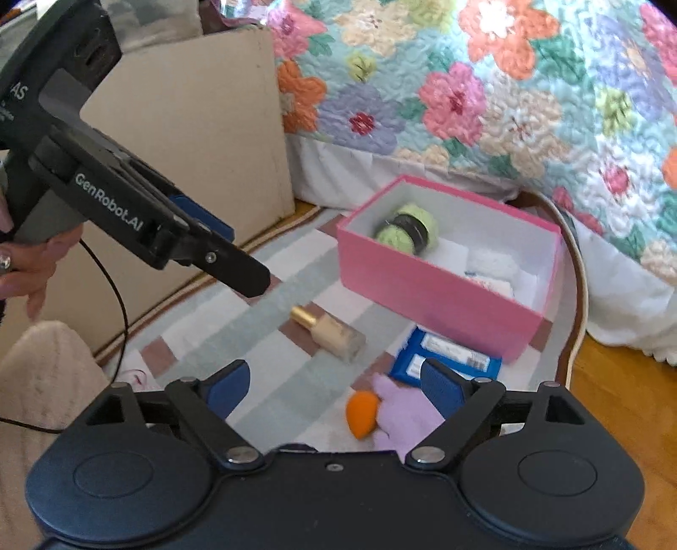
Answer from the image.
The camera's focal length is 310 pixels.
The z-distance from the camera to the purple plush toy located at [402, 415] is 28cm.
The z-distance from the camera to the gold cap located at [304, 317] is 40cm.
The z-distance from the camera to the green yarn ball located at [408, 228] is 44cm.
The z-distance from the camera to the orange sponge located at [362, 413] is 30cm.
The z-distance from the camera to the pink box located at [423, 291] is 36cm.
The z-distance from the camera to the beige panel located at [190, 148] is 39cm.
